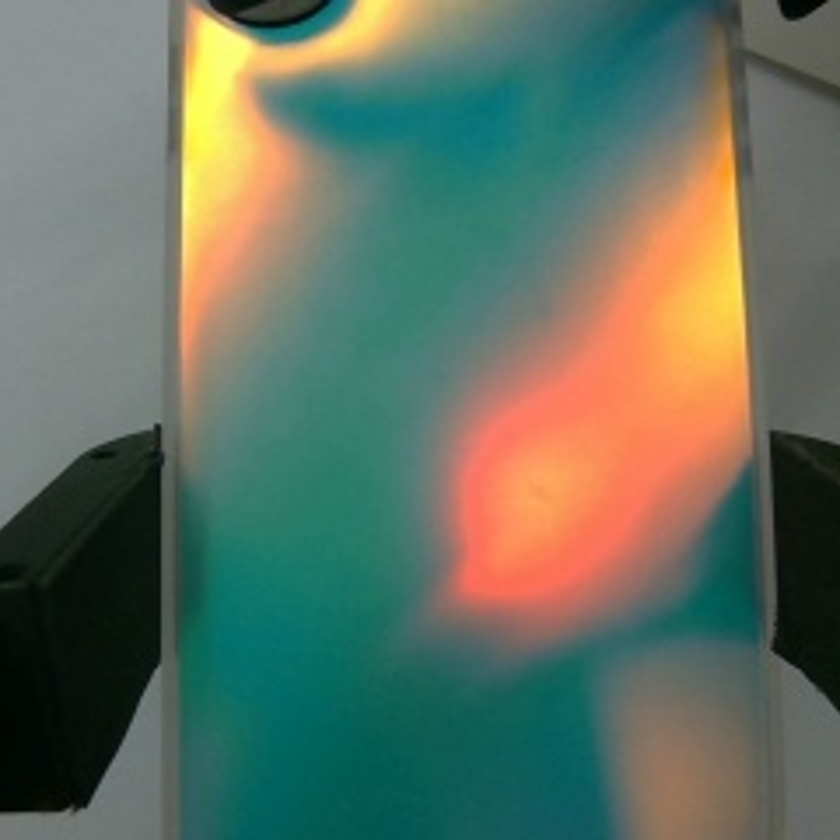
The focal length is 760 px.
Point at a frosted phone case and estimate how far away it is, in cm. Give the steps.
Position in the image: (470, 663)
Endpoints: (180, 419), (747, 419)
Size in pixels = 747 − 180 = 567 px
True size ≈ 6.2 cm
Distance from the camera = focal length × true size ÷ size in pixels = 760 × 6.2 ÷ 567 = 8.3 cm
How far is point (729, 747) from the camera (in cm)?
8.1
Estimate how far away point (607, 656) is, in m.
0.08
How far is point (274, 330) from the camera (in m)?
0.08
